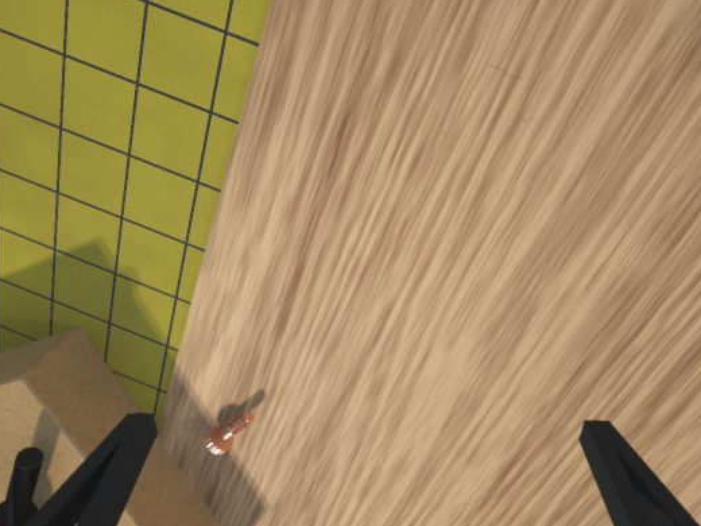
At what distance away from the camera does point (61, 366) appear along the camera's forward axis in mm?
190

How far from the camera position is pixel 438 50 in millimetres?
129

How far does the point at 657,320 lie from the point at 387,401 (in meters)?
0.086

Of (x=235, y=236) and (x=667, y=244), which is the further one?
(x=235, y=236)

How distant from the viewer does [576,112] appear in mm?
128

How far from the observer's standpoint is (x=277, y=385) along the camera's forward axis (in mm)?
191

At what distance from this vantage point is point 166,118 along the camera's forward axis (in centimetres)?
15.5

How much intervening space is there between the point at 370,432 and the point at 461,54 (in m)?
0.127

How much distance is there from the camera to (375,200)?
151mm

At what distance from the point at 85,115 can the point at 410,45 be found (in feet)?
0.316

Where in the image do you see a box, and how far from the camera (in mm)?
(66,422), 186 mm

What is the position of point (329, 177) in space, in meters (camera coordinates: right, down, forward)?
(-0.006, -0.024, 0.151)

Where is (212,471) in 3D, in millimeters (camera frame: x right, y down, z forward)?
(-54, 82, 220)

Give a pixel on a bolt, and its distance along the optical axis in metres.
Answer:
(224, 434), 0.199 metres

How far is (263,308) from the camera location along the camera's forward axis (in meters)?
0.177

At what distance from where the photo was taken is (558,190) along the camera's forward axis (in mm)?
138

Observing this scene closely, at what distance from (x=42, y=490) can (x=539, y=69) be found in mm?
214
